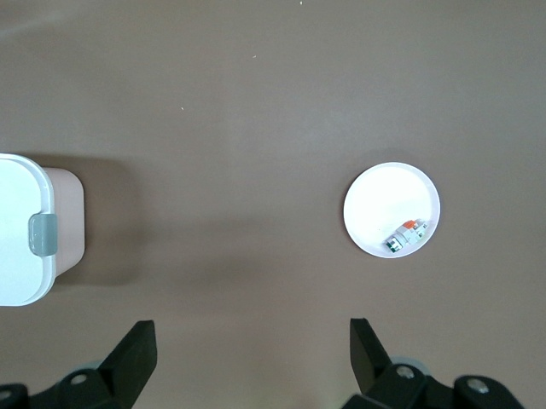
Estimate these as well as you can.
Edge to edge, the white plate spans 19 centimetres.
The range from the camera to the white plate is 64 centimetres.
